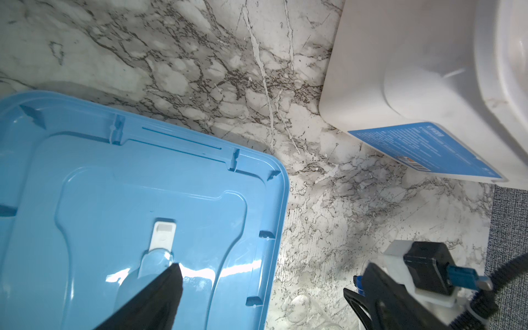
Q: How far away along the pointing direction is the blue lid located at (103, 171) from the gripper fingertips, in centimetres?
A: 8.1cm
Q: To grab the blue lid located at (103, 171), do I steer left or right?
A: left
